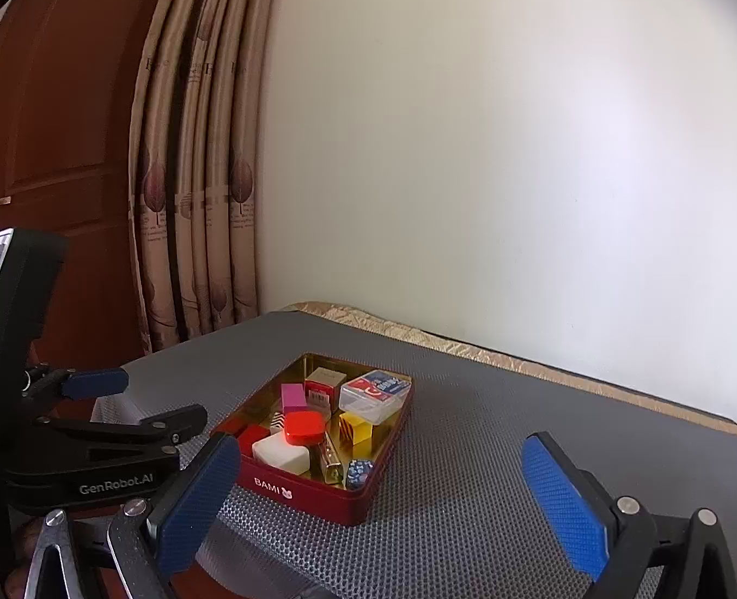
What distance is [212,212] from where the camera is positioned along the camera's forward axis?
93.0 cm

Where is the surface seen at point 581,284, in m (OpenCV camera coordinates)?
(0.420, -0.041, 0.570)

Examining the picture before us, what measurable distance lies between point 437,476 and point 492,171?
1.908ft

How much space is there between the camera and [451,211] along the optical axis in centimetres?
69.8

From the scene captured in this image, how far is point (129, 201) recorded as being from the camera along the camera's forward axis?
0.736m

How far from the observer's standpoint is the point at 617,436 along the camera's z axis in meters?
0.385

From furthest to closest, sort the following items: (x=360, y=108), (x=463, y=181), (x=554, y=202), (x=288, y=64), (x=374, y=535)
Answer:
(x=288, y=64) → (x=360, y=108) → (x=463, y=181) → (x=554, y=202) → (x=374, y=535)

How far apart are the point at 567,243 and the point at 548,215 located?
68mm

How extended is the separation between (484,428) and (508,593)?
253mm

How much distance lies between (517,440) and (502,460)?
0.179ft

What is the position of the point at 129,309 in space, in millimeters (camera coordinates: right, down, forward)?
(-738, 6, 846)

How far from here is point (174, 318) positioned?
0.890 meters

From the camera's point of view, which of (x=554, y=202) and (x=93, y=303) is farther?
(x=93, y=303)

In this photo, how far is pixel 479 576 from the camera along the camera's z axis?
200mm

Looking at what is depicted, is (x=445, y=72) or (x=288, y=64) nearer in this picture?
(x=445, y=72)

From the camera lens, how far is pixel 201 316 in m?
0.971

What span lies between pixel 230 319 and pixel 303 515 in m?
0.883

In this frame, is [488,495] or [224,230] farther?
[224,230]

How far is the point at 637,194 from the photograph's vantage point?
1.532 feet

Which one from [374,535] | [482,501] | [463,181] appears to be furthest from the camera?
[463,181]

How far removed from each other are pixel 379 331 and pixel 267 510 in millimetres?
517

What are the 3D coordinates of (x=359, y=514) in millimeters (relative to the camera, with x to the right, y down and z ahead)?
(-10, 193, 259)

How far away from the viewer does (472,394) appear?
20.07 inches
